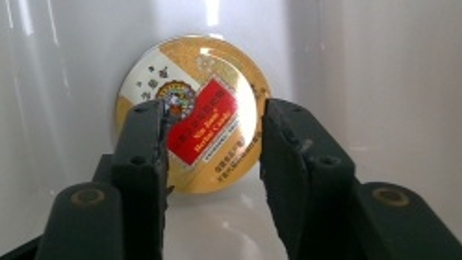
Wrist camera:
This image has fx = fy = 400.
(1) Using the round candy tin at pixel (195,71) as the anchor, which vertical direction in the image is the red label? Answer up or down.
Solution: down
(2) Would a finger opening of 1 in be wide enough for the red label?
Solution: yep
